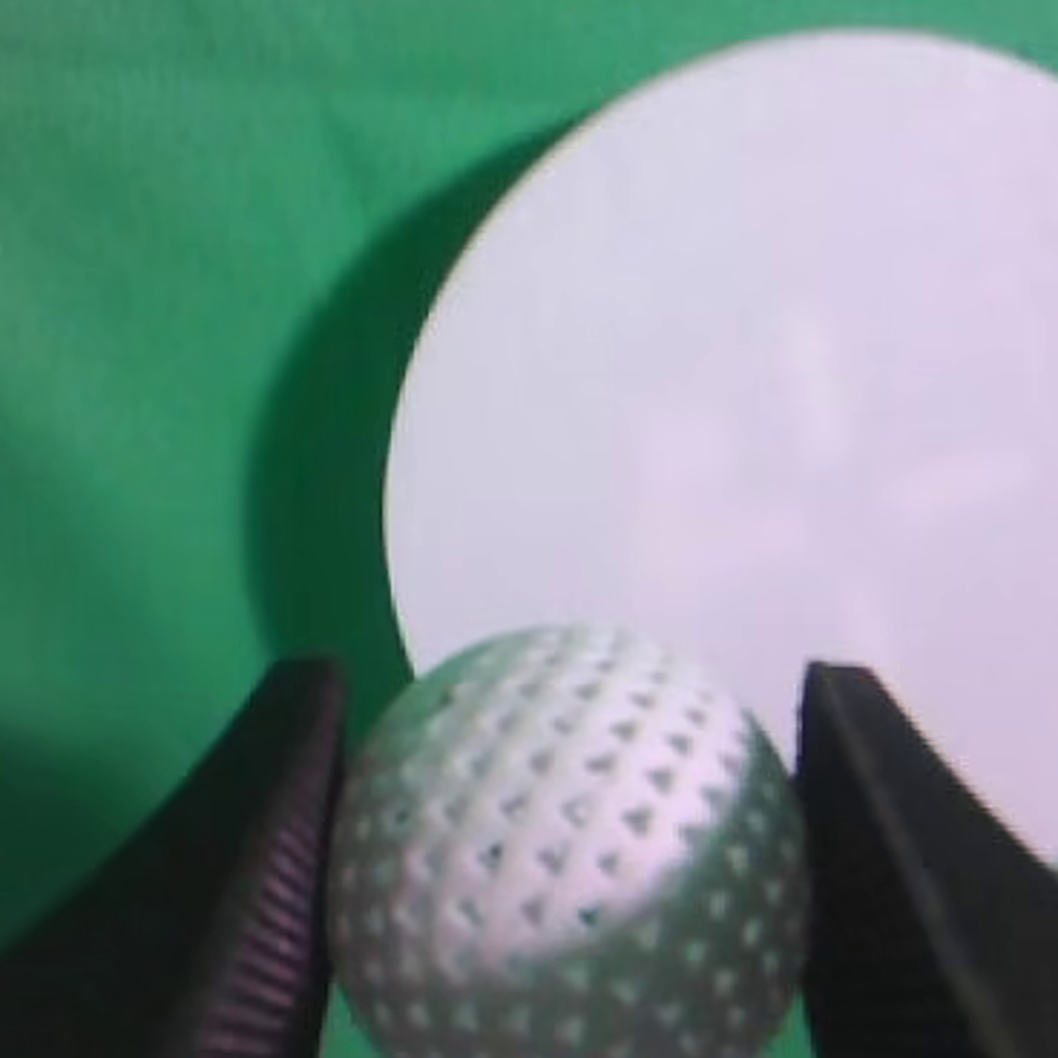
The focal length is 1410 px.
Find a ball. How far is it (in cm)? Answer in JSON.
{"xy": [570, 886], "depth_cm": 9.5}
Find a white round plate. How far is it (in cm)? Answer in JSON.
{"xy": [858, 355], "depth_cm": 18.9}
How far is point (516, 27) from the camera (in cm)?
19.2
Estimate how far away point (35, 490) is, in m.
0.204
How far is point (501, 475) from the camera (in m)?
0.188
